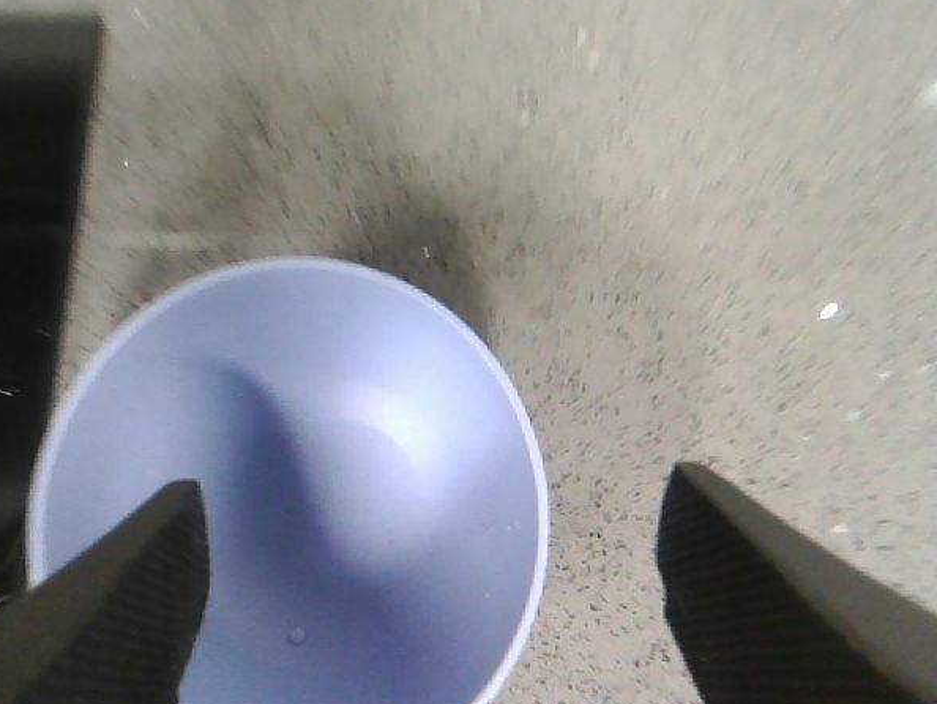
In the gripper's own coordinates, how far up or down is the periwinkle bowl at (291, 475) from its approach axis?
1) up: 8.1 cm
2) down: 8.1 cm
2) down: 8.1 cm
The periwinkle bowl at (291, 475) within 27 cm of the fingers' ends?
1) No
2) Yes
2) Yes
